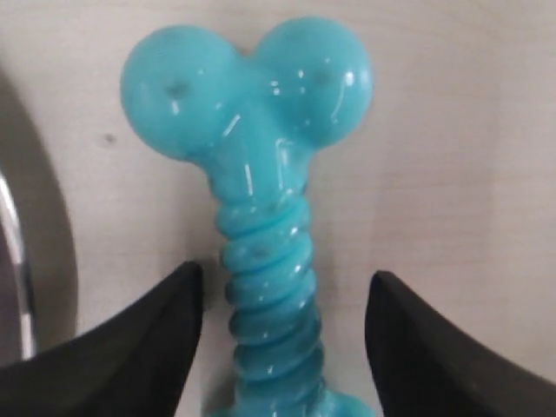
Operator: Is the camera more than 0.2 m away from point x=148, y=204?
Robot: no
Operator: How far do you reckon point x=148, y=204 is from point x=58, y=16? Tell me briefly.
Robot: Best guess: 0.052 m.
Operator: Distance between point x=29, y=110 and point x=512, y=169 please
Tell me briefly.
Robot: Around 0.136 m.
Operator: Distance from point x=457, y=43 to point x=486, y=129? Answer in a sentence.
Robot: That's roughly 0.026 m.
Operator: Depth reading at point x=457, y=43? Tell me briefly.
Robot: About 0.120 m from the camera.
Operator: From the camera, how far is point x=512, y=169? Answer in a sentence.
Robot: That's 0.129 m.
